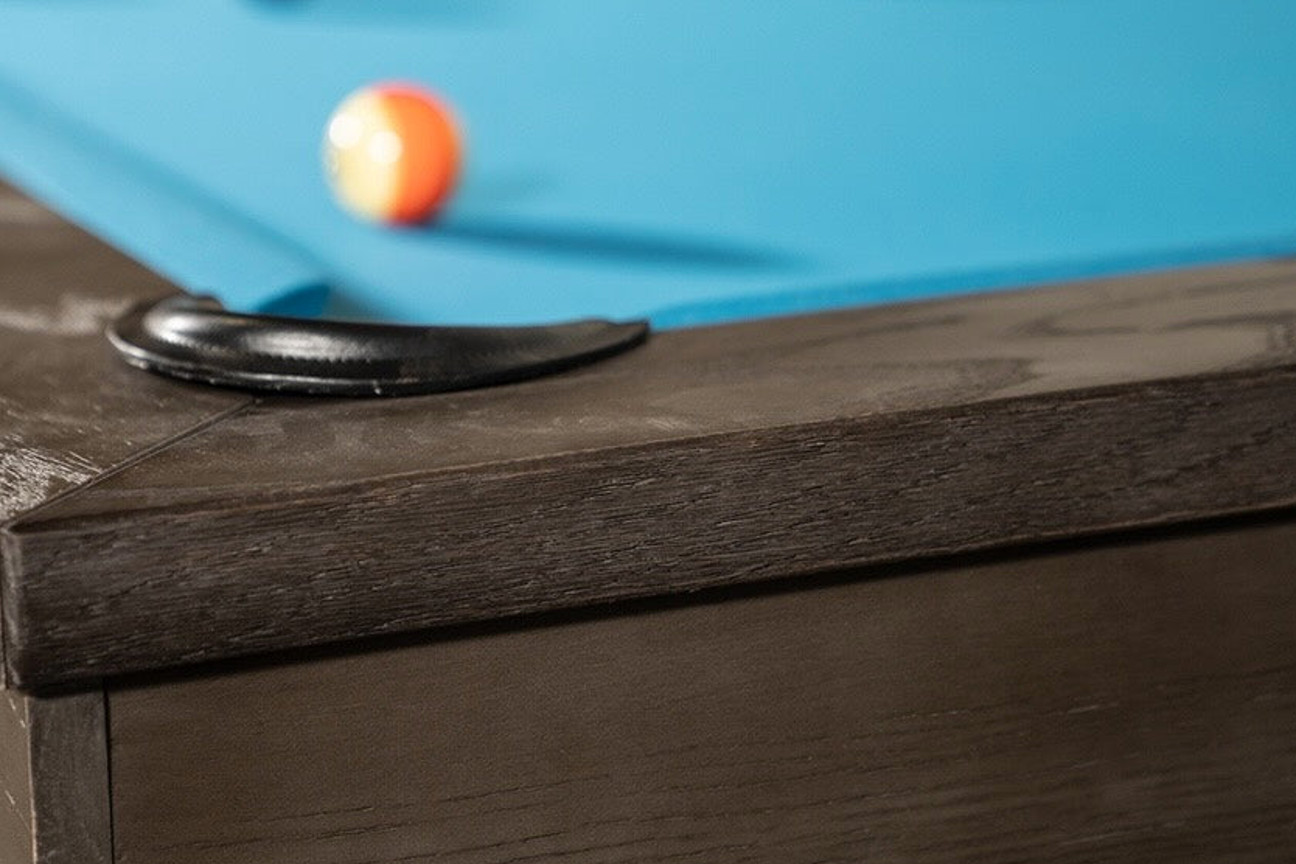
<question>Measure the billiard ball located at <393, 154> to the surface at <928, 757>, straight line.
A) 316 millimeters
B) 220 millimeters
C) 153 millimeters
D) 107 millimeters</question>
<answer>A</answer>
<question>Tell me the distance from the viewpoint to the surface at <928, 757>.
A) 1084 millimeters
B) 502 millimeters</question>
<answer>A</answer>
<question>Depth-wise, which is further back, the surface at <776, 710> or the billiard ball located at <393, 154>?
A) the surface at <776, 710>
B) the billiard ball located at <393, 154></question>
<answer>B</answer>
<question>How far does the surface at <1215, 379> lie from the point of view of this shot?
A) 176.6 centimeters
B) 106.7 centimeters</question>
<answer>B</answer>
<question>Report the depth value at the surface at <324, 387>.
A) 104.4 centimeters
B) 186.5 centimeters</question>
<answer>A</answer>
